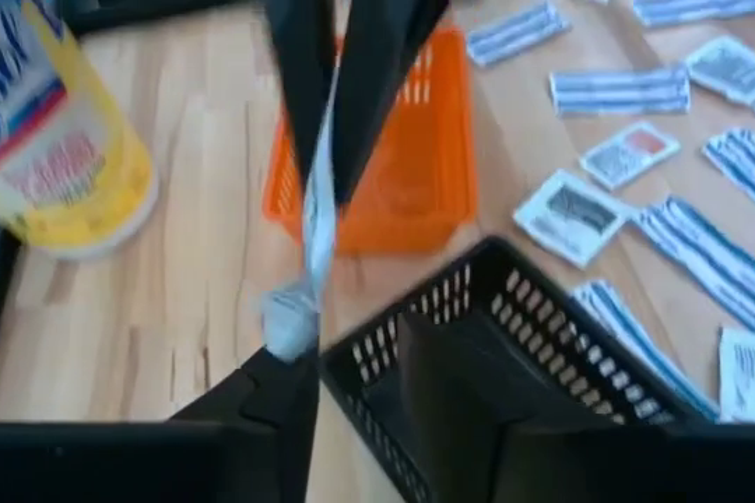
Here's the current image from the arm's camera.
Prompt: A gripper heading camera-left to come level with the small packet at (642, 146) halts here. Which error is this, stopped short or overshot?
Response: overshot

Prompt: Which half of the photo, right or left, would you crop off to keep the small packet at (642, 146)?
Response: left

Prompt: Starting a slow downward pan at the top of the picture, which would a viewer see before the other: the small packet at (642, 146) or the thin white packet at (741, 348)?
Response: the small packet

